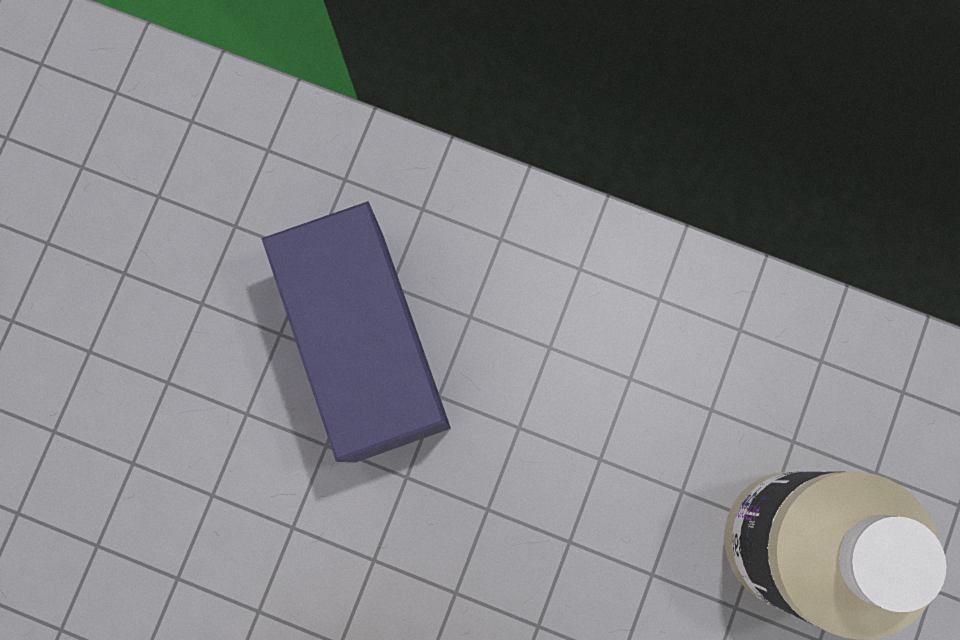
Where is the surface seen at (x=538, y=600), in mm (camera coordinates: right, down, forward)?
(25, 121, 455)

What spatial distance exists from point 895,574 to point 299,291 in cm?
23.4

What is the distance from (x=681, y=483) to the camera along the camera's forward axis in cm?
46.2

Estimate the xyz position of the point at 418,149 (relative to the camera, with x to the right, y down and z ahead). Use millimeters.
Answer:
(-28, -78, 483)

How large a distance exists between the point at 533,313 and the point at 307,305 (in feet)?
0.364

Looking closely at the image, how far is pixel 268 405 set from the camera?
46.7 centimetres

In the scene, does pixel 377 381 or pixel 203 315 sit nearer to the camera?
pixel 377 381

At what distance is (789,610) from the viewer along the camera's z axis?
1.297ft

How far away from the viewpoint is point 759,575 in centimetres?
40.7

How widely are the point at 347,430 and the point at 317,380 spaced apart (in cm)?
2.2

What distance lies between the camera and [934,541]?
340 mm

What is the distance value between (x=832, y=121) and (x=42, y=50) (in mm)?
592

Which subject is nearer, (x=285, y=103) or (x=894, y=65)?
(x=285, y=103)

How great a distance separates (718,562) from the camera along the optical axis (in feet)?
1.499

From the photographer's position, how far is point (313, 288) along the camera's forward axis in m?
0.409

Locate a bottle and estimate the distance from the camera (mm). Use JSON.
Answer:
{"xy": [836, 550], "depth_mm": 355}

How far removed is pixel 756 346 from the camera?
0.470 m

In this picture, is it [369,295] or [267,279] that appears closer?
[369,295]
